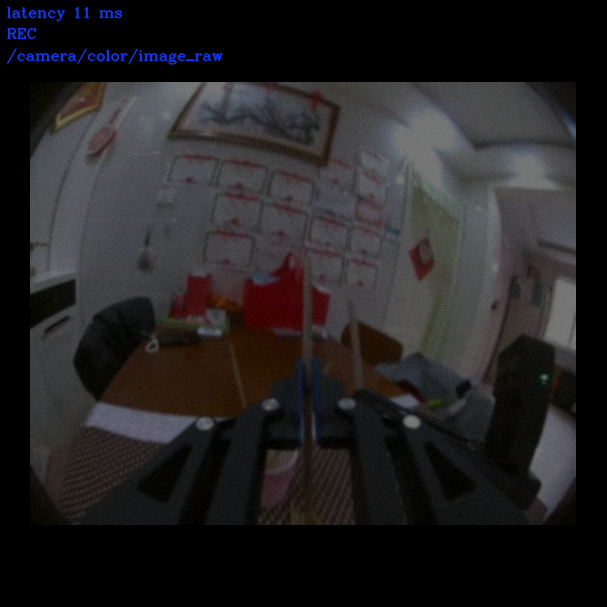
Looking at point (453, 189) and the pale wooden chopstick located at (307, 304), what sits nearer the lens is the pale wooden chopstick located at (307, 304).
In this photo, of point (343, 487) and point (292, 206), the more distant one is point (292, 206).
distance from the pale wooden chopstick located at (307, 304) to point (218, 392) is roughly 43 centimeters
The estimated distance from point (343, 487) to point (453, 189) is 289 centimeters.
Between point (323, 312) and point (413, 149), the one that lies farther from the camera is point (413, 149).
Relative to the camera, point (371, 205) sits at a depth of 138 centimeters.
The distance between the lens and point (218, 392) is 46 centimeters.
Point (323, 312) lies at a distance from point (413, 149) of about 193 centimeters.
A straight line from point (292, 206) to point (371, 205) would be 64 centimeters long.
